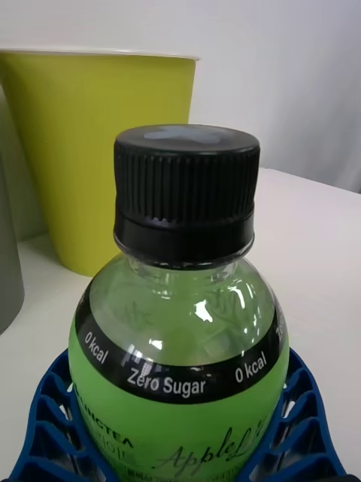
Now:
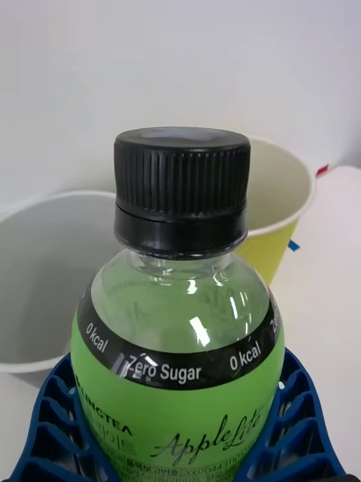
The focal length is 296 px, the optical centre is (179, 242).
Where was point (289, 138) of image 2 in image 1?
[198, 98]
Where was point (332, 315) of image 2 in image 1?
[253, 256]
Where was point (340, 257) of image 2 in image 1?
[261, 215]
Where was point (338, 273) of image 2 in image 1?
[259, 226]
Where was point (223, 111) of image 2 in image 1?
[116, 25]
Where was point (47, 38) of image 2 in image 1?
out of view
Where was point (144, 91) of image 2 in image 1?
out of view
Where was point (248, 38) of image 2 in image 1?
out of view
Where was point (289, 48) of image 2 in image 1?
out of view
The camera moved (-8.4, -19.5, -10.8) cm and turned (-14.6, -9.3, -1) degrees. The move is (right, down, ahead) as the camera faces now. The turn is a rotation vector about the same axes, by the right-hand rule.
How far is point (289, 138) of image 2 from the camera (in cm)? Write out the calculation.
In image 1: (198, 98)
Lens distortion: small
With the camera's turn undone = (198, 98) rotated by (14.6, 9.3, 1) degrees = (260, -17)
Parallax in y = -17 − 138 = -155 px
Pixels from centre = -17 − 242 = -259 px
Depth = (focal length × move down − pixels from centre × move ahead) / parallax = (296 × (-19.5) − (-259) × (-10.8)) / (-155) = (-5772 − 2797.2) / (-155) = -8569.2 / (-155) = 55.3 cm
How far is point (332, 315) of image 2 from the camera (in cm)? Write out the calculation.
In image 1: (253, 256)
Lens distortion: small
With the camera's turn undone = (253, 256) rotated by (14.6, 9.3, 1) degrees = (310, 180)
Parallax in y = 180 − 315 = -135 px
Pixels from centre = 180 − 242 = -62 px
Depth = (focal length × move down − pixels from centre × move ahead) / parallax = (296 × (-19.5) − (-62) × (-10.8)) / (-135) = (-5772 − 669.6) / (-135) = -6441.6 / (-135) = 47.7 cm
